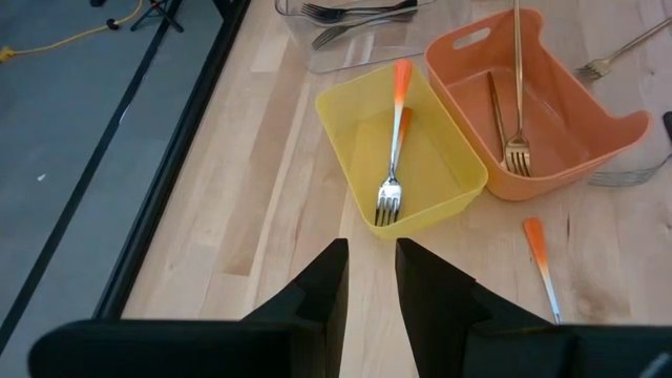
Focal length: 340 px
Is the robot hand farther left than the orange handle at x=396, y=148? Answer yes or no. Yes.
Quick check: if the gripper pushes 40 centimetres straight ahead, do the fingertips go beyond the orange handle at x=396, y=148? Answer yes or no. Yes.
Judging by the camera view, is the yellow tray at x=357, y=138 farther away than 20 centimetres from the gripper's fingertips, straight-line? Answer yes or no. Yes.
